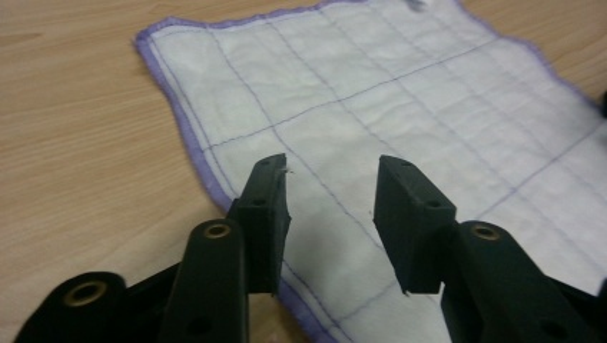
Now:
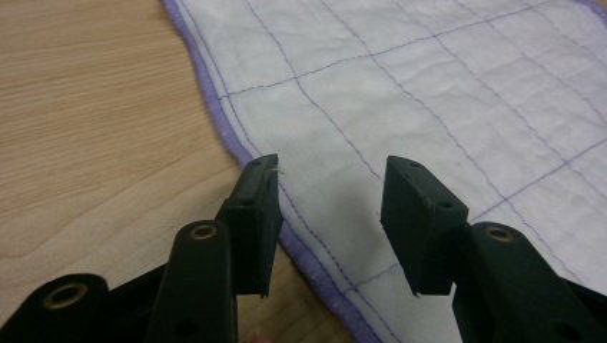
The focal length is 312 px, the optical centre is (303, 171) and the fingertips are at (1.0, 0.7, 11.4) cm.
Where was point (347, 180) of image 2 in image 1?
[324, 223]
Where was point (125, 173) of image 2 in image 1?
[119, 230]
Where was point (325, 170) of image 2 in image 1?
[304, 215]
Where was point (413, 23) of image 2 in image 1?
[375, 68]
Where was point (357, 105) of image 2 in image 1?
[329, 149]
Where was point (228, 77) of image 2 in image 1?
[209, 130]
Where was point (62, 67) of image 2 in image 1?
[50, 128]
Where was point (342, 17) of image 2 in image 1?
[312, 65]
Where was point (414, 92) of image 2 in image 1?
[379, 133]
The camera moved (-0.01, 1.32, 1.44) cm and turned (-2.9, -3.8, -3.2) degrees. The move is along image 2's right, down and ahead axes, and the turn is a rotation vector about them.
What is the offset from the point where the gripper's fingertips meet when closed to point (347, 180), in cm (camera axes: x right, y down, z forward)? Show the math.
Same point in image 1: (324, 223)
Lens distortion: small
With the camera's turn undone = (324, 223) rotated by (2.9, 3.8, 3.2) degrees = (342, 209)
Parallax in y = 209 - 180 = 29 px
Pixels from centre = 209 - 171 = 38 px
Depth = (focal length * move down - pixels from centre * move ahead) / parallax = (312 * 1.32 - 38 * 1.44) / 29 = (411.84 - 54.72) / 29 = 357.12 / 29 = 12.3 cm
Right of the camera = (x - centre x) * depth / focal length = (347 - 303) * 12.3 / 312 = 1.7 cm
Down from the camera = (y - centre y) * depth / focal length = (180 - 171) * 12.3 / 312 = 0.4 cm
From the fingertips = (right, down, depth) - fingertips = (1.7, 0.4, 12.3) - (1.0, 0.7, 11.4) = (0.7, -0.3, 0.9) cm
Would the fingertips close on that exact spot? maybe
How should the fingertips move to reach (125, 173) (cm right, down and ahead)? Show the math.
Same point in image 1: (119, 230)
Lens distortion: small
With the camera's turn undone = (119, 230) rotated by (2.9, 3.8, 3.2) degrees = (145, 203)
Parallax in y = 203 - 173 = 30 px
Pixels from centre = 203 - 171 = 32 px
Depth = (focal length * move down - pixels from centre * move ahead) / parallax = (312 * 1.32 - 32 * 1.44) / 30 = (411.84 - 46.08) / 30 = 365.76 / 30 = 12.2 cm
Right of the camera = (x - centre x) * depth / focal length = (125 - 303) * 12.2 / 312 = -7.0 cm
Down from the camera = (y - centre y) * depth / focal length = (173 - 171) * 12.2 / 312 = 0.1 cm
From the fingertips = (right, down, depth) - fingertips = (-7.0, 0.1, 12.2) - (1.0, 0.7, 11.4) = (-8.0, -0.6, 0.8) cm
Would the fingertips close on that exact spot? no
